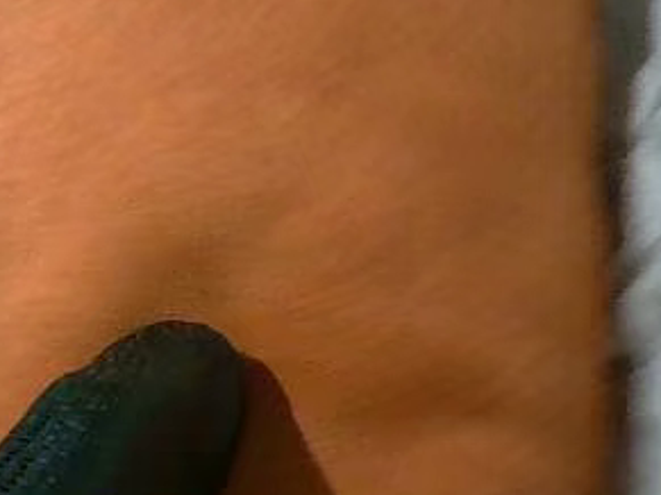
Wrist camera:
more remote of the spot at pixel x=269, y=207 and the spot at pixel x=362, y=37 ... the spot at pixel x=362, y=37
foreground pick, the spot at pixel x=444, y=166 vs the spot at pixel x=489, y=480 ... the spot at pixel x=489, y=480
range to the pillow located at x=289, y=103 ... 12 centimeters
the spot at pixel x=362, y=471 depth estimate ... 10 centimeters
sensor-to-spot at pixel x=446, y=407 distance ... 11 centimeters
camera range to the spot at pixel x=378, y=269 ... 11 centimeters
